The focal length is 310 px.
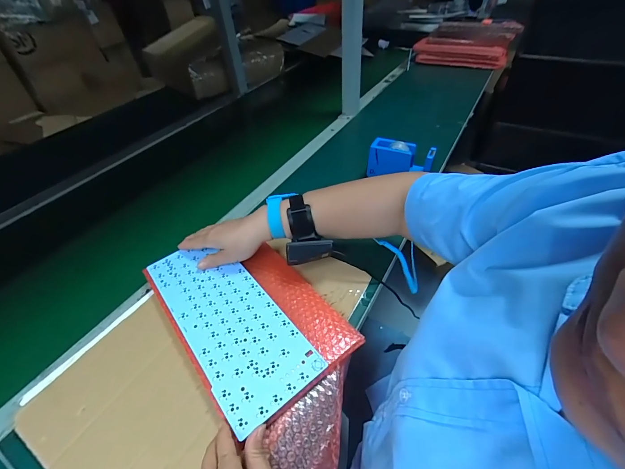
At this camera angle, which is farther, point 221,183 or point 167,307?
point 221,183

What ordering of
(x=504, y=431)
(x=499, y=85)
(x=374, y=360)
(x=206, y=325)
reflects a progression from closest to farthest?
(x=504, y=431) → (x=206, y=325) → (x=374, y=360) → (x=499, y=85)

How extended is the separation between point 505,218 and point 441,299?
9.8 centimetres

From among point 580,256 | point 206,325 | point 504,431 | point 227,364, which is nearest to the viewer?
point 504,431

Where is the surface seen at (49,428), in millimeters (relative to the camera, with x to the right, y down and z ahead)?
(-305, 225, 359)

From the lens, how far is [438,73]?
1196mm

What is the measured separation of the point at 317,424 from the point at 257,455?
0.246 ft

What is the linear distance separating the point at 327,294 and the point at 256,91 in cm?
95.3

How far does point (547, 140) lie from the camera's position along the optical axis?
55.43 inches

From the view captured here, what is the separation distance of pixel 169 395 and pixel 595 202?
1.538ft

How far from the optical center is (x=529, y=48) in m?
1.24

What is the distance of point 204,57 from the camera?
1048 millimetres

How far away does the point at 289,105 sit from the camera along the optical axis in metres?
1.14

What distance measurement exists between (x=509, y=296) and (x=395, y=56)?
1.48 metres

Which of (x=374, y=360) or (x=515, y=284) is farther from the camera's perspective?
(x=374, y=360)

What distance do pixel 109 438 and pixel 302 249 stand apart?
0.32m

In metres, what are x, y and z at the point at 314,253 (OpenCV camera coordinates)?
(0.003, 0.028, 0.456)

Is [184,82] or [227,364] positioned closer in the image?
[227,364]

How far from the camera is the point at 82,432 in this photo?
1.167 ft

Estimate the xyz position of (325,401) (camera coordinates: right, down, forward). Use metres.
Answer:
(0.015, 0.199, 0.369)

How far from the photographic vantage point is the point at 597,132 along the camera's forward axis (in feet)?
4.22

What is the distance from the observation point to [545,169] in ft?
0.97

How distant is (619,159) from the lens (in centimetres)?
23.9
